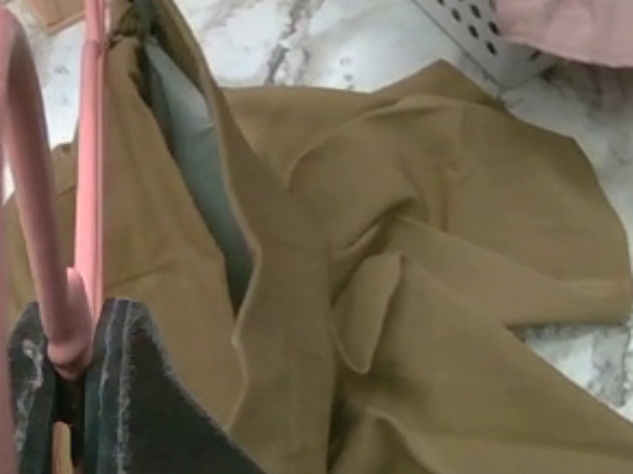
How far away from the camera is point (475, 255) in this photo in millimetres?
447

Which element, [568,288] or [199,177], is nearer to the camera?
[199,177]

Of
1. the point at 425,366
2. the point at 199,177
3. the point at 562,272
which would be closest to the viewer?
the point at 199,177

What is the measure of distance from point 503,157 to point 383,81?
93 millimetres

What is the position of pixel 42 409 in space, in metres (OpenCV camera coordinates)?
(-0.028, 0.018, 0.095)

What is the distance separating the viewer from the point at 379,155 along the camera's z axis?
0.456m

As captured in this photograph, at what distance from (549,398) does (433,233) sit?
90 mm

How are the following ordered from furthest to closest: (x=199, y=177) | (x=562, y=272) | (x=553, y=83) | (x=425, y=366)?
(x=553, y=83) → (x=562, y=272) → (x=425, y=366) → (x=199, y=177)

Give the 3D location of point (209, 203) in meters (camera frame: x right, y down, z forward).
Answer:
(-0.037, -0.012, 0.326)

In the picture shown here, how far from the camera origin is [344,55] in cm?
54.3

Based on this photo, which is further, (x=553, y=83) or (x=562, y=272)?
(x=553, y=83)

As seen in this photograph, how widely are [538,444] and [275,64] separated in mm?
254

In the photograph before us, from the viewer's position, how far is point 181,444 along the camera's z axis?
88 mm

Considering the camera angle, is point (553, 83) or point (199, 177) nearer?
point (199, 177)

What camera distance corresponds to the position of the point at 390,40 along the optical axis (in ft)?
1.800

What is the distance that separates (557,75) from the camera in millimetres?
528

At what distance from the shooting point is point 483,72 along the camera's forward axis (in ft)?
1.743

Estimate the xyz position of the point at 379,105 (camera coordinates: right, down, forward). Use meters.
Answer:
(0.029, -0.064, 0.472)

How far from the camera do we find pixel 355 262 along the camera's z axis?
0.440 m

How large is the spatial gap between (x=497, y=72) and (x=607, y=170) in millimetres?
75

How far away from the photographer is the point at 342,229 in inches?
17.51

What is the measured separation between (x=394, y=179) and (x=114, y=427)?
369mm

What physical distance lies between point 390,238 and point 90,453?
371mm
